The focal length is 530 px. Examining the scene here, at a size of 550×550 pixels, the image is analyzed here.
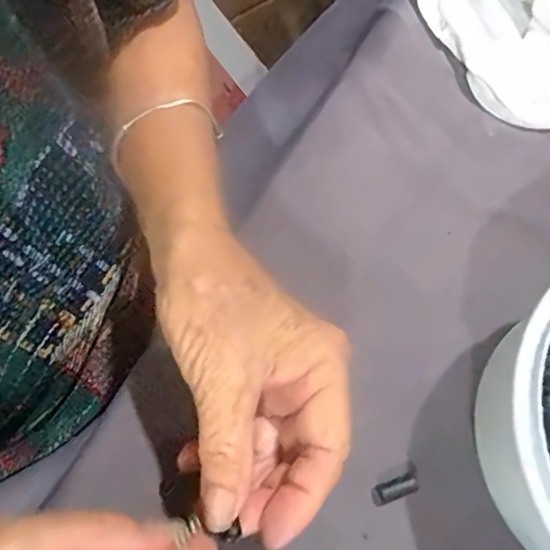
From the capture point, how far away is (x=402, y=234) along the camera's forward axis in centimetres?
30.6

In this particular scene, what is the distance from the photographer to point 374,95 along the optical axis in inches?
13.22

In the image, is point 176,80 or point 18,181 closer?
point 18,181

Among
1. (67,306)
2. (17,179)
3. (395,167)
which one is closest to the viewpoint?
(17,179)

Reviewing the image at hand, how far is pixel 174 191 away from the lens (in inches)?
9.19

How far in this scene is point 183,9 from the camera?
0.297m

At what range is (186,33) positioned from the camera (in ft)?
0.969

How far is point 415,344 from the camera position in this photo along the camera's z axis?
0.283 m

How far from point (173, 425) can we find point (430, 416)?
130 mm

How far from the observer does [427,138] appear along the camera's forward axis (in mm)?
327

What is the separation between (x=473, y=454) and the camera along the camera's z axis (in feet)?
0.856

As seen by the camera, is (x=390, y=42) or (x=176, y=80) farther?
(x=390, y=42)

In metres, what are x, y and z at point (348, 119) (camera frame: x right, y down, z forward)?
(0.044, -0.094, 0.330)

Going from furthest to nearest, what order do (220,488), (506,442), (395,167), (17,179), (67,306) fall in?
(395,167) → (67,306) → (506,442) → (17,179) → (220,488)

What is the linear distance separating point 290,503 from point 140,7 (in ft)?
0.801

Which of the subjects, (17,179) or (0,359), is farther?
(0,359)

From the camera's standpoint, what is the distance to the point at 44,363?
0.941ft

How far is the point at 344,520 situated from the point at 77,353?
17.4cm

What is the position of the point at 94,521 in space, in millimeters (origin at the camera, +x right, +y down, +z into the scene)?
(-61, 84, 175)

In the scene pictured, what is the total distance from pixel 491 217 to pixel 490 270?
3.4 cm

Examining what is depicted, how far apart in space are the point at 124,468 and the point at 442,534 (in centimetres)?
15.6

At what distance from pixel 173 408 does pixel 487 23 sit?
0.977 ft

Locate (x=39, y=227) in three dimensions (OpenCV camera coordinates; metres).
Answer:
(-0.107, -0.021, 0.240)
